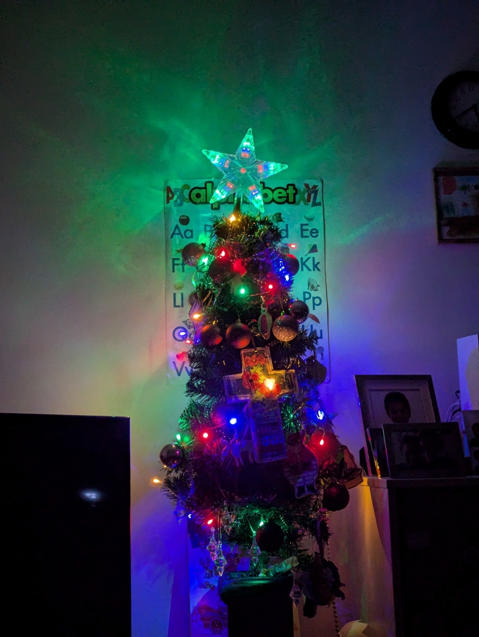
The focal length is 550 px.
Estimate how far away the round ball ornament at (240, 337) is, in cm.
172.7
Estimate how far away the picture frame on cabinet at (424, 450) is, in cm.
173.2
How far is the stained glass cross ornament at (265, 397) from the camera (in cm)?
174.2
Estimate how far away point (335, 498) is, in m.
1.673
